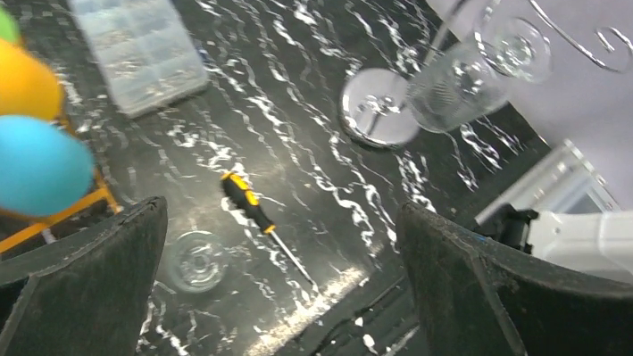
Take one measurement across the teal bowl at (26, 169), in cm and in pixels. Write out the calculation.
True size ≈ 7.5 cm
Edge pixels: (4, 208), (50, 125)
Size in the image = √((50 - 4)² + (208 - 125)²) = 95 px
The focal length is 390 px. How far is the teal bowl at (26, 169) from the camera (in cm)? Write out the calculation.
Depth = focal length × true size / size in the image = 390 × 7.5 / 95 = 30.8 cm
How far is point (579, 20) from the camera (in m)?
0.572
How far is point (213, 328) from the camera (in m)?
0.516
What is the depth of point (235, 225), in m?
0.558
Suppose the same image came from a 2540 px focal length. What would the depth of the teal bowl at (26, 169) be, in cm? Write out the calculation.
Depth = focal length × true size / size in the image = 2540 × 7.5 / 95 = 200.5 cm
